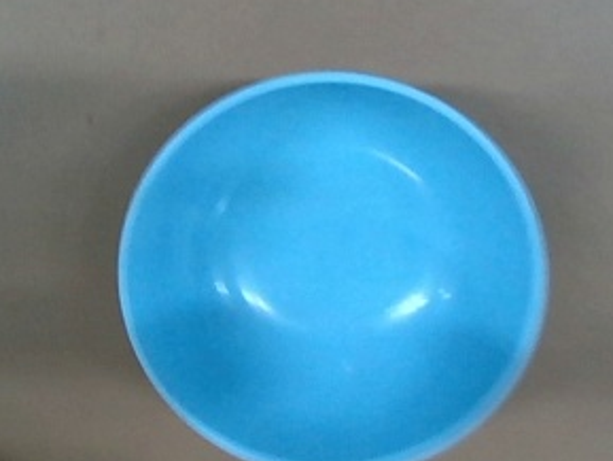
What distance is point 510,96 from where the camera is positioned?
296mm

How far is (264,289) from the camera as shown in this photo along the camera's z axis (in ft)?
1.010

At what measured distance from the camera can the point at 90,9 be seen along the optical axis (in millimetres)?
294

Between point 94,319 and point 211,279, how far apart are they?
59 millimetres

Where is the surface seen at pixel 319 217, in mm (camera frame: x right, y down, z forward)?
(5, -5, 300)

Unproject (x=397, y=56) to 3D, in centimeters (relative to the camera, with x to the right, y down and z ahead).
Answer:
(3.3, -6.3, 29.5)

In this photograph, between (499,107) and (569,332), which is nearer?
(499,107)

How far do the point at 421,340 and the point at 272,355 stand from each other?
2.15 inches

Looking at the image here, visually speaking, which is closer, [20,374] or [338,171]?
[338,171]

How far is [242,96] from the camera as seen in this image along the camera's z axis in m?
0.248

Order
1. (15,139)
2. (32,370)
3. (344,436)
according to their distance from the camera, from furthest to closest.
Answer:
(32,370), (15,139), (344,436)

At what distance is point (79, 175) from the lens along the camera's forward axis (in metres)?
0.311

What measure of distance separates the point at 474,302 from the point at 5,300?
0.181 meters

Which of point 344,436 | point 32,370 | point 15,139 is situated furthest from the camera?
point 32,370

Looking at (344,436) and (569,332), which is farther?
(569,332)

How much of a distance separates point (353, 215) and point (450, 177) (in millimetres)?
39

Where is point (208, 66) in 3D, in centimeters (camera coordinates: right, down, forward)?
(-3.5, -6.0, 29.8)

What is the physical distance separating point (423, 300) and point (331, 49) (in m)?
0.097

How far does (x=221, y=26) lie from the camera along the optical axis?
29.4cm

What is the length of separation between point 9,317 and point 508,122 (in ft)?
0.678

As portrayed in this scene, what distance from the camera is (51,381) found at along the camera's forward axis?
1.095 ft

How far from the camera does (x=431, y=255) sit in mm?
298

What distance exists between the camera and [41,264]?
32.1 cm
